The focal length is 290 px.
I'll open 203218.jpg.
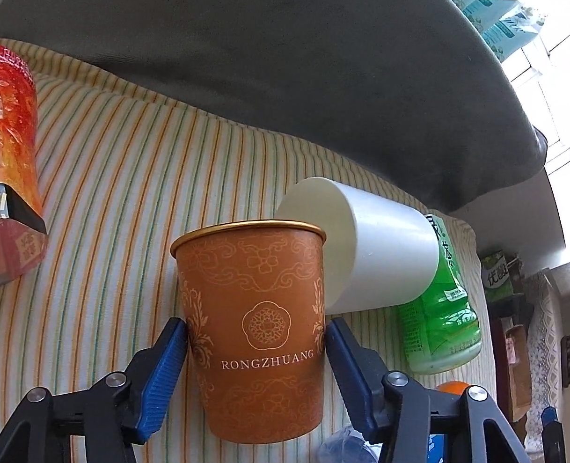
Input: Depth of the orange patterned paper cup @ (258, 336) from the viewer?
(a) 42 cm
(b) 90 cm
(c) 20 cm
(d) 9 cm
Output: d
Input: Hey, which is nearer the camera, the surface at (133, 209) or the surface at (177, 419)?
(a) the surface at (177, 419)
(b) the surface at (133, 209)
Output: a
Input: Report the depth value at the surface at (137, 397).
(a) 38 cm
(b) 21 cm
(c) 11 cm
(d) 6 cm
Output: d
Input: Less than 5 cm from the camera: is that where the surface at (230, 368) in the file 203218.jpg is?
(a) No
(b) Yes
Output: a
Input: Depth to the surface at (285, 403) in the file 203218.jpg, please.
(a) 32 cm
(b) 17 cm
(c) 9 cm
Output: c
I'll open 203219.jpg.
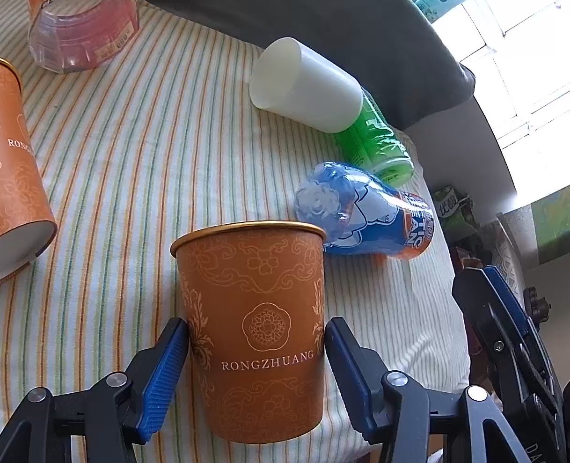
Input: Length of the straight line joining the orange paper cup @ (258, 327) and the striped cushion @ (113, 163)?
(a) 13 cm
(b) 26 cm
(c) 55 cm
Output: a
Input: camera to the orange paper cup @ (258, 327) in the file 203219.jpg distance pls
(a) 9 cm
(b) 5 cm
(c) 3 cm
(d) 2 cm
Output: a
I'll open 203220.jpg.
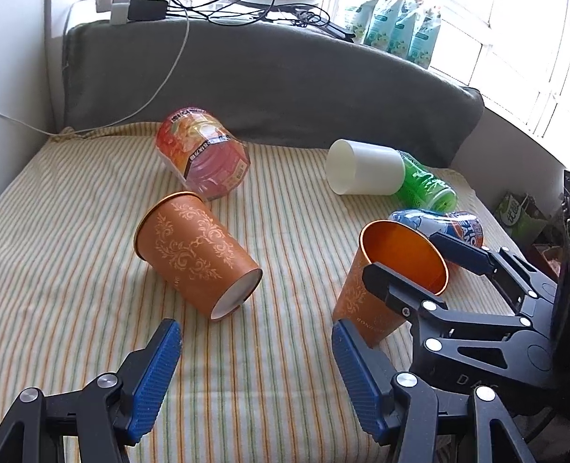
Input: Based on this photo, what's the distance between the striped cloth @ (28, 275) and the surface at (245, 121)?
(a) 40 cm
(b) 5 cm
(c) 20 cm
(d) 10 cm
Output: a
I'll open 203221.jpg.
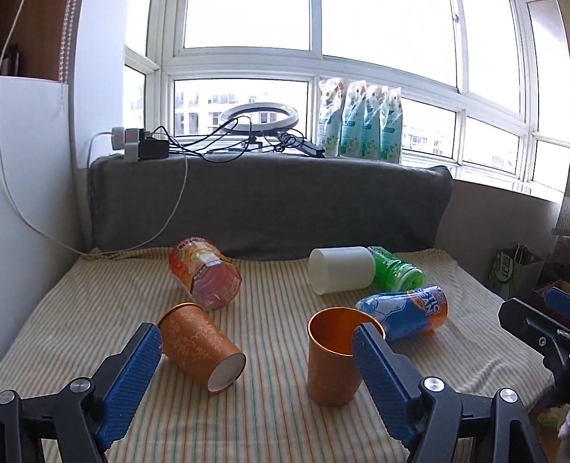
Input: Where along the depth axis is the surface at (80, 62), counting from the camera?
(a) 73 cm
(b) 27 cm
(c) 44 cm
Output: c
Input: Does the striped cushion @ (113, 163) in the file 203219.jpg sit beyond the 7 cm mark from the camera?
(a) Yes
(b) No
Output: a
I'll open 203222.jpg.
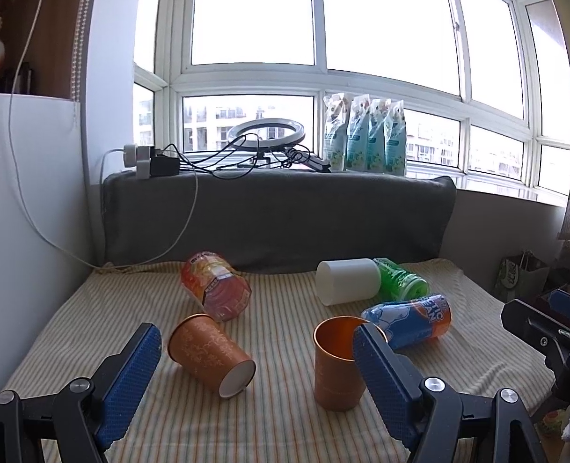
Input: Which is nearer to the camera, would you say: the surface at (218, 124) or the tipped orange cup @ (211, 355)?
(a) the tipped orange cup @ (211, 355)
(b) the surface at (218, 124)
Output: a
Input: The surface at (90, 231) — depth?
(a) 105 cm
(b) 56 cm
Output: b
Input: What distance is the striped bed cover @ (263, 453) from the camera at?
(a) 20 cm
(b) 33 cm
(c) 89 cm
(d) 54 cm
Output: a
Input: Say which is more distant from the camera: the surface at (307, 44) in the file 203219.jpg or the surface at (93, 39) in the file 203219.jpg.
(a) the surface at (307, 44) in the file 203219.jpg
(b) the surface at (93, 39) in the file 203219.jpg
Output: a
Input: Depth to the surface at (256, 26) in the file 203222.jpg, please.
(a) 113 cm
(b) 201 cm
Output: a
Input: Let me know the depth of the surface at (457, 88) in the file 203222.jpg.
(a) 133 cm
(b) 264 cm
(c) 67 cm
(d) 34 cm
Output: a
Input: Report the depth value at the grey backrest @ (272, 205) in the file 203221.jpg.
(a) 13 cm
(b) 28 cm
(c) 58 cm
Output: c
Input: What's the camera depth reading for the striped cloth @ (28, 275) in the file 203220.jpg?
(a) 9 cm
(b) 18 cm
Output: b
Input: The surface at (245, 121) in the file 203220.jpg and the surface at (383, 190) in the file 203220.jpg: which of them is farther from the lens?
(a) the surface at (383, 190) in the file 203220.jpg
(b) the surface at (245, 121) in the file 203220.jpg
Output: b
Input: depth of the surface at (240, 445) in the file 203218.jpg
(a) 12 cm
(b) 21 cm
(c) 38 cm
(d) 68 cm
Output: a
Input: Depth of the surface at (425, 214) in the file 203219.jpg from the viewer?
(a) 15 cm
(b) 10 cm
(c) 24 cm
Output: c
